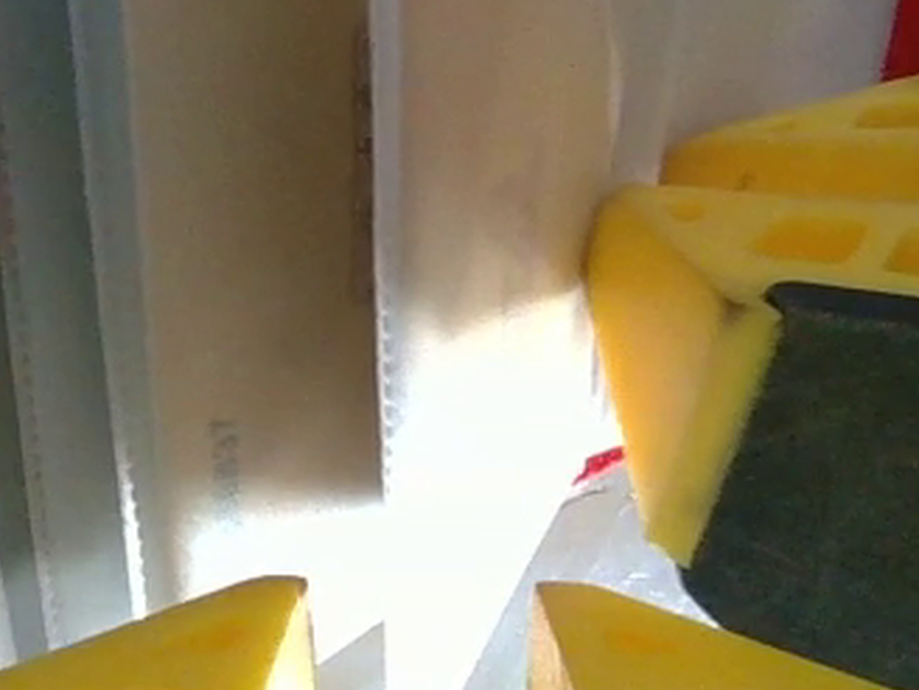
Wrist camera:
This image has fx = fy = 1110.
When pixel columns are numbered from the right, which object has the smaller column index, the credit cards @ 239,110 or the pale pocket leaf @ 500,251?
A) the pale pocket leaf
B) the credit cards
A)
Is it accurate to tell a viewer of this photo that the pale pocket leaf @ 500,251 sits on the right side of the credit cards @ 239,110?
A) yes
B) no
A)
